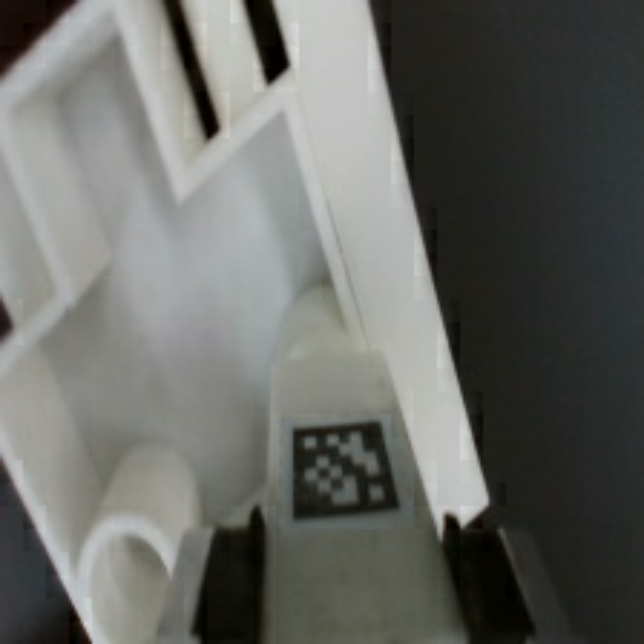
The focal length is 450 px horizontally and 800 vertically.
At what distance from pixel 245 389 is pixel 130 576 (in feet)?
0.18

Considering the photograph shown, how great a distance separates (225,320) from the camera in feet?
0.51

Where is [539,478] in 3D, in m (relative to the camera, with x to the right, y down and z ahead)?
(0.081, 0.035, 0.174)

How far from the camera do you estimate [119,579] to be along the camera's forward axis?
15.8 centimetres

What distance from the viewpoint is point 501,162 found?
0.15 metres

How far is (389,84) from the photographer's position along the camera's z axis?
0.14 m

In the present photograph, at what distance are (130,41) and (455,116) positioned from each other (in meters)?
0.10

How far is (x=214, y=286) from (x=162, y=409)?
0.105ft

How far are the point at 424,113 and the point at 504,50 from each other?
0.089 feet

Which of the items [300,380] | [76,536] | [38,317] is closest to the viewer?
[300,380]

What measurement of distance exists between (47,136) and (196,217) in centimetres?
4.3

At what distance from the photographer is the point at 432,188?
5.95 inches

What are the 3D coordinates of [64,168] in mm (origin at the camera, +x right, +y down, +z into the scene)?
(-78, -25, 135)

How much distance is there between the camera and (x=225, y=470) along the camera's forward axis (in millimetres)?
165

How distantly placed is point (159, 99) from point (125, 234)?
0.04 metres

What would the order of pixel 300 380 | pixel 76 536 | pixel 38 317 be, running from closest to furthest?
pixel 300 380, pixel 38 317, pixel 76 536

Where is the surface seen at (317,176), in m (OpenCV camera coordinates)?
(-0.002, -0.021, 0.120)

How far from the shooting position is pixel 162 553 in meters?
0.14

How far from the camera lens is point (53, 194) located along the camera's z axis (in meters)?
0.13

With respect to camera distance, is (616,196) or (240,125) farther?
(616,196)

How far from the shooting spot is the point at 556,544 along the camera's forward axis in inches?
7.07

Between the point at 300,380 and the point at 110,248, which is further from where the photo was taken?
the point at 110,248

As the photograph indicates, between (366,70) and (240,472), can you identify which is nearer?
(366,70)
